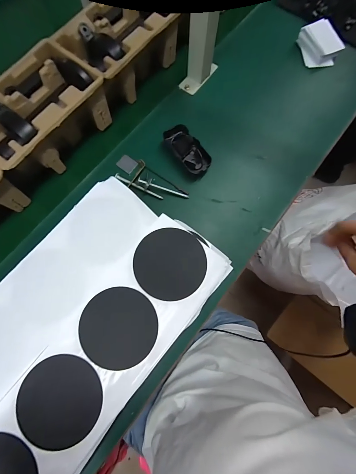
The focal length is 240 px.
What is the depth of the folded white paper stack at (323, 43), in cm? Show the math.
Edge pixels: (313, 22), (331, 66)
True size ≈ 10.7 cm
Apparent size = sqrt((331 - 313)^2 + (66 - 22)^2) = 48 px
Distance = focal length * true size / apparent size = 240 * 10.7 / 48 = 53.5 cm
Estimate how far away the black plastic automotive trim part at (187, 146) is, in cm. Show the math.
Edge pixels: (169, 129), (206, 172)
True size ≈ 11.3 cm
Apparent size = sqrt((206 - 169)^2 + (172 - 129)^2) = 57 px
Distance = focal length * true size / apparent size = 240 * 11.3 / 57 = 47.6 cm
